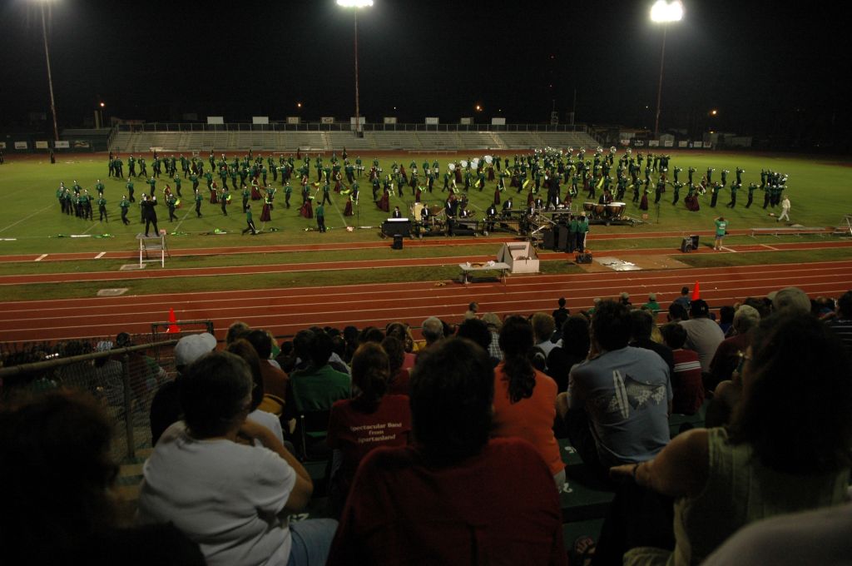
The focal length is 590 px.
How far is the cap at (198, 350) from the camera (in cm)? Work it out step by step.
Opposite edges: (175, 361), (215, 337)
Actual span ≈ 26.6 cm
Span in the image = sqrt((215 - 175)^2 + (361 - 337)^2) = 47 px
Distance from the camera = focal length * actual span / span in the image = 590 * 26.6 / 47 = 333.9 cm
